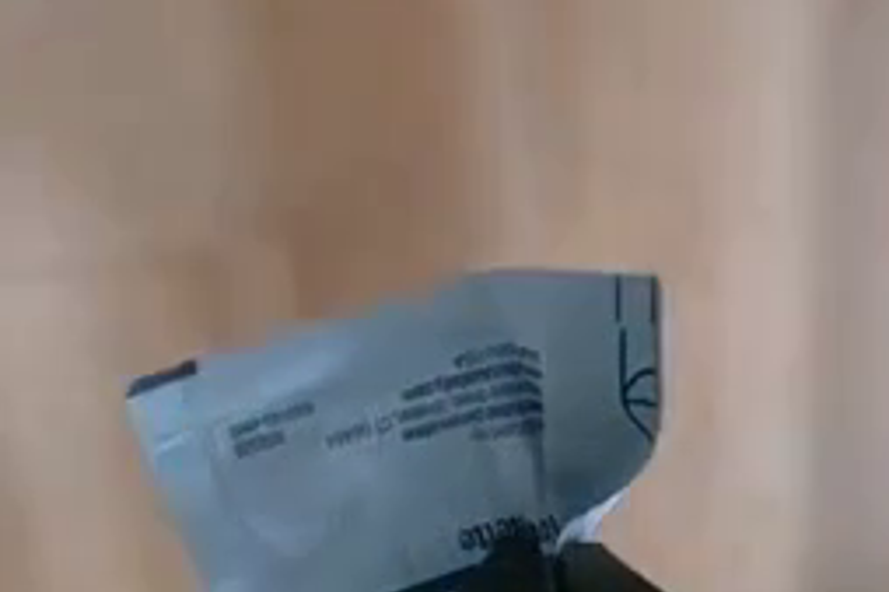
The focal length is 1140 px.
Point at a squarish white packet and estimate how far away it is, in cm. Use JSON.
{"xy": [439, 425], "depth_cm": 10.5}
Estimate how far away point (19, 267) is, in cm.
16.5
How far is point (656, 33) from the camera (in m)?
0.18
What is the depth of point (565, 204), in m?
0.18
